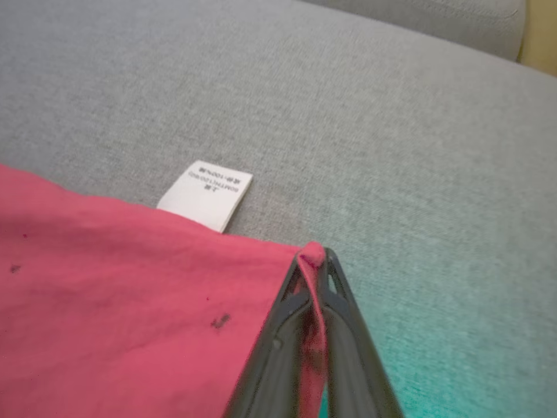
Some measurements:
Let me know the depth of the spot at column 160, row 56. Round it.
18 cm
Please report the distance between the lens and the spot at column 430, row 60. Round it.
18 cm
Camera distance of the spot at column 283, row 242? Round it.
12 cm
